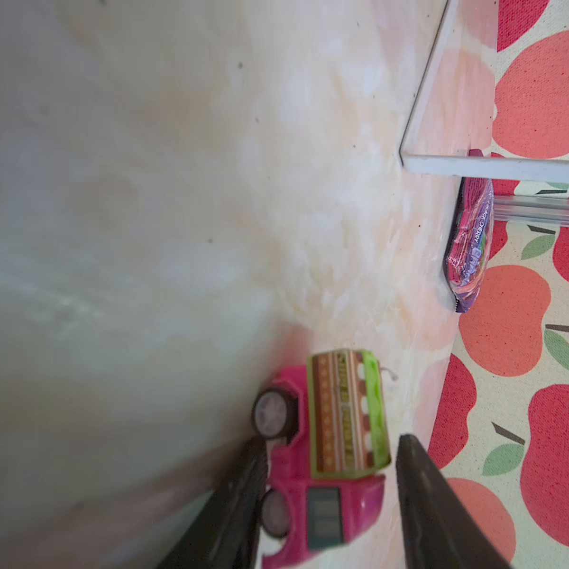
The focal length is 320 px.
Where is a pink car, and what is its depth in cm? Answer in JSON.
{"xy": [322, 500], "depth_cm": 7.6}
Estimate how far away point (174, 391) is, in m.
0.068
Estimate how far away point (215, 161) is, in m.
0.068
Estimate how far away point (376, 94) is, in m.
0.127
